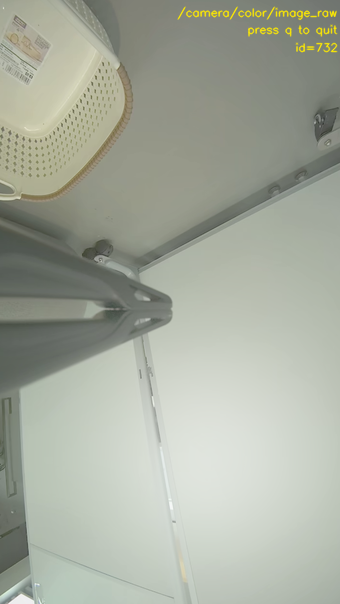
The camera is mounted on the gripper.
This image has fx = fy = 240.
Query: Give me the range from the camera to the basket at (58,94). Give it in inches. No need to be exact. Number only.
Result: 16
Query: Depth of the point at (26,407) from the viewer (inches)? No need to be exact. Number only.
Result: 54
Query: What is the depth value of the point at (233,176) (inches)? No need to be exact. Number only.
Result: 27
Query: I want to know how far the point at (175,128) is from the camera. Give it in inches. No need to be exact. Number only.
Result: 21
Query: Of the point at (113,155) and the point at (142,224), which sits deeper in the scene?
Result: point at (142,224)
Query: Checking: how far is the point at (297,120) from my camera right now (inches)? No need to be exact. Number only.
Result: 22
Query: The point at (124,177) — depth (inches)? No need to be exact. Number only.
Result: 25
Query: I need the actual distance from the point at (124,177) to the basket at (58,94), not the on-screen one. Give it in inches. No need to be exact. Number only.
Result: 9
